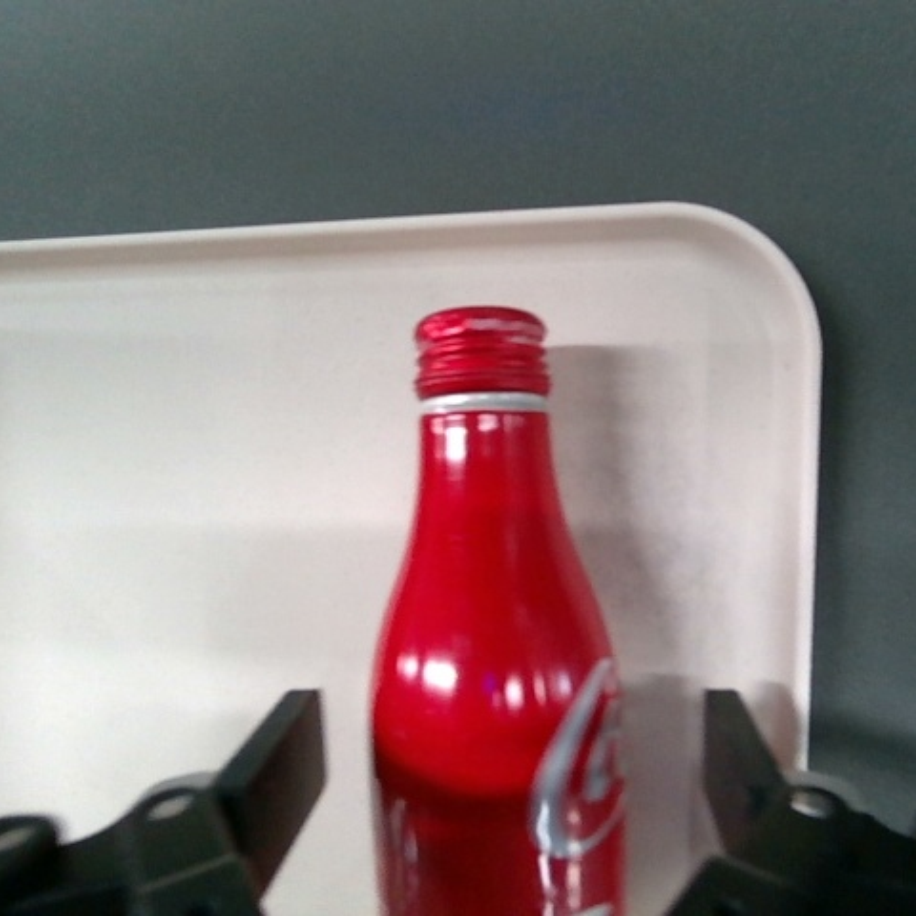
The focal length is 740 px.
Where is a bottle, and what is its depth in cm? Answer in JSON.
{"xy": [497, 668], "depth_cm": 13.6}
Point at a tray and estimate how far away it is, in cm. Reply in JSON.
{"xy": [163, 478], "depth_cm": 21.1}
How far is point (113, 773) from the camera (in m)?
0.211
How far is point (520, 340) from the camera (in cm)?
15.2
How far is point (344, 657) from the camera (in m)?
0.193
